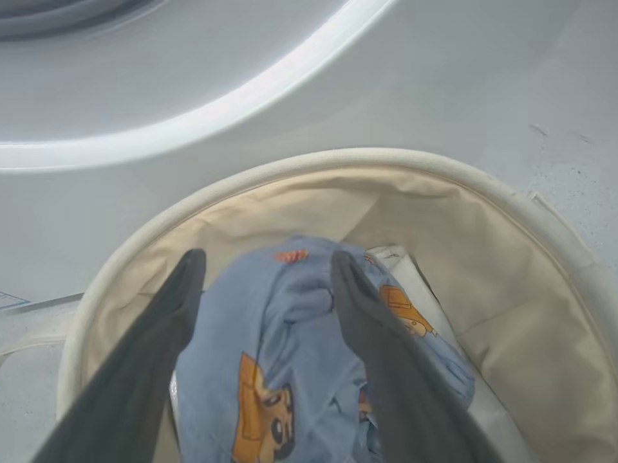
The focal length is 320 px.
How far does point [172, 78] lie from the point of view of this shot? 0.183m
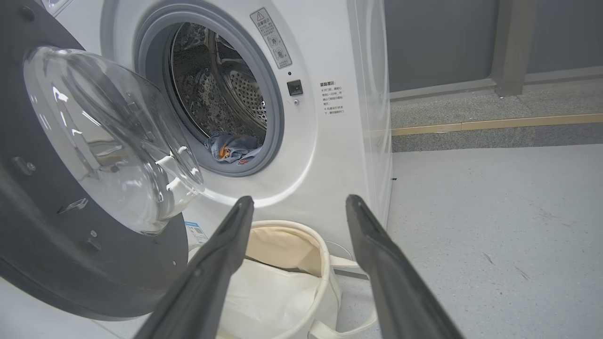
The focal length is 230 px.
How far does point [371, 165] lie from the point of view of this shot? 0.420m
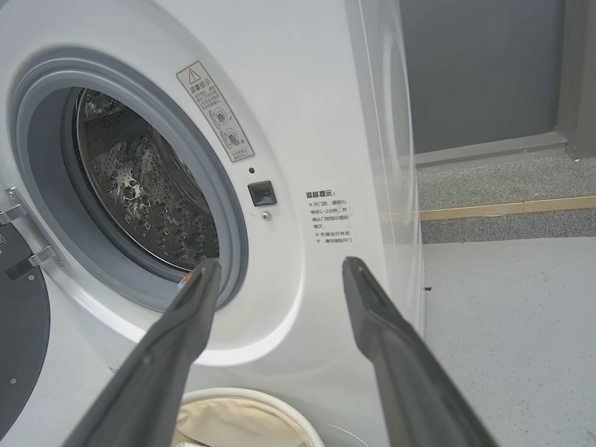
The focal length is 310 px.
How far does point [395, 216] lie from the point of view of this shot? 0.295m
